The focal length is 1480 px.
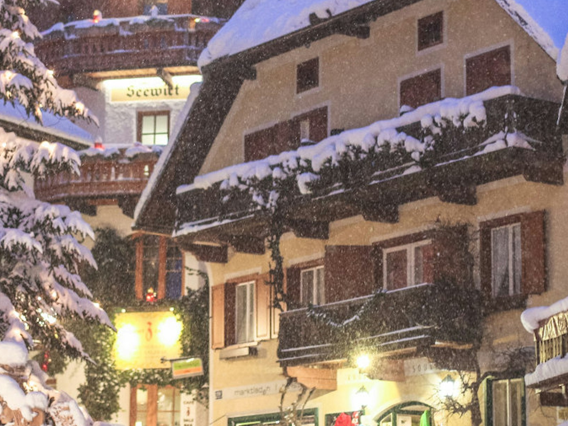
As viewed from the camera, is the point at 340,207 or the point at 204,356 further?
the point at 204,356

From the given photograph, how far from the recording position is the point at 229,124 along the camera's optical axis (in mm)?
34624

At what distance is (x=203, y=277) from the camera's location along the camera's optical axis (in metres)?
38.6

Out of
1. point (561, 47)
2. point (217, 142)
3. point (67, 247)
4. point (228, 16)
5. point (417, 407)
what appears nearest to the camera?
point (67, 247)

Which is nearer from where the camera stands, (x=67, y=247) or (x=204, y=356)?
(x=67, y=247)

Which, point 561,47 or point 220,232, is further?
point 220,232

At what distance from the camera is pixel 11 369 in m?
15.6

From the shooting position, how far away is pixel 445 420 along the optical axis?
28.5 metres

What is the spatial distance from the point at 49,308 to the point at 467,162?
9.67 m

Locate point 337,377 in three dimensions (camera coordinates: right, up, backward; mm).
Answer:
(1102, -3431, -31282)

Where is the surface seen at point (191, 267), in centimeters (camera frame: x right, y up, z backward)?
(-241, -143, -3880)

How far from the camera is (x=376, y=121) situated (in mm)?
30017

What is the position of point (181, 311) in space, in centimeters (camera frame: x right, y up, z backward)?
(-263, -253, -3816)

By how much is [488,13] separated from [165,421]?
618 inches

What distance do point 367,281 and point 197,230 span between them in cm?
429

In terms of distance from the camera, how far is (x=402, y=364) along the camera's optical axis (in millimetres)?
29555

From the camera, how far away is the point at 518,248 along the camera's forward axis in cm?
2765

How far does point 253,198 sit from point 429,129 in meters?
5.28

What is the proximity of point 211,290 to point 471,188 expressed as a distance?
30.9ft

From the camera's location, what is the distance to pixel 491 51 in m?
28.3

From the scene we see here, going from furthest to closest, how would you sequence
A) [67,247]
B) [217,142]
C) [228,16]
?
[228,16] > [217,142] > [67,247]

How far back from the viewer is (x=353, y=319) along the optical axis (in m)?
28.7

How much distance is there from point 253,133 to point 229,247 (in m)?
2.88
